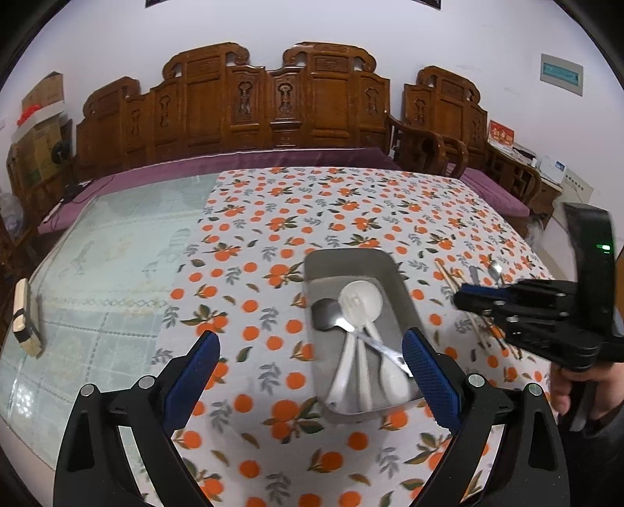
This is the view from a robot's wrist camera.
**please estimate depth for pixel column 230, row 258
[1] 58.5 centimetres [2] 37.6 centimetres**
[2] 37.6 centimetres

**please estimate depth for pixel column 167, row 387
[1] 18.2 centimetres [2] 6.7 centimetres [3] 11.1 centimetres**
[2] 6.7 centimetres

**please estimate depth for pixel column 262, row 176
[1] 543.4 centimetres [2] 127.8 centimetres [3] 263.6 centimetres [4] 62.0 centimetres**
[4] 62.0 centimetres

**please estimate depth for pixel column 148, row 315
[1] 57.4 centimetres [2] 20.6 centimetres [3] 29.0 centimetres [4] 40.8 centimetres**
[3] 29.0 centimetres

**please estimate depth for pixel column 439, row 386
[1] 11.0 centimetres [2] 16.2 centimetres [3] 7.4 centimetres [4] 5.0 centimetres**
[3] 7.4 centimetres

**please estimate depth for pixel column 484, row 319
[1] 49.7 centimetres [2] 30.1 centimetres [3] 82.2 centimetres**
[2] 30.1 centimetres

